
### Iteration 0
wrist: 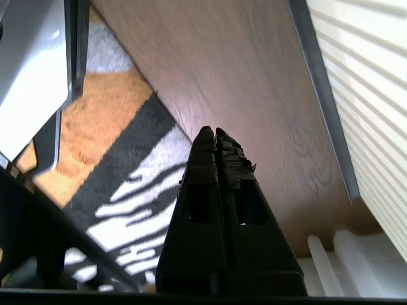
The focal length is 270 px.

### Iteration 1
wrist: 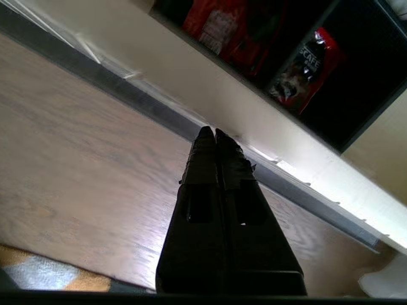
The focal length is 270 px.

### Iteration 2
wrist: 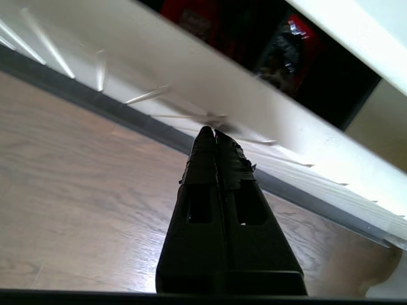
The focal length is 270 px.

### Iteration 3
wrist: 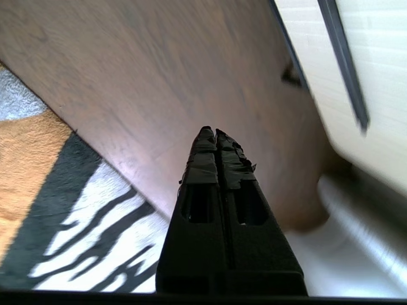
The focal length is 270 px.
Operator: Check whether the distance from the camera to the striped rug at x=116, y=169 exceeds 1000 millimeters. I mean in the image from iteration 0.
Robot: no
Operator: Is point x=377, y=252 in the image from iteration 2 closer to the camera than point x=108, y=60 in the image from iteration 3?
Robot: no
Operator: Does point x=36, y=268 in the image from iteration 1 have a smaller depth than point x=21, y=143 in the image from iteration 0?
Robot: no
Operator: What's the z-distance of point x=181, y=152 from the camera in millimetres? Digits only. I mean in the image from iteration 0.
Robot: 656
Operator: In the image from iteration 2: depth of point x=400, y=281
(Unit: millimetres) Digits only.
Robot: 749
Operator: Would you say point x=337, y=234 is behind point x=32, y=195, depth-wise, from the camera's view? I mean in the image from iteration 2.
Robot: yes
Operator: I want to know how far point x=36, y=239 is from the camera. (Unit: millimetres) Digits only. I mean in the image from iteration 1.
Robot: 493
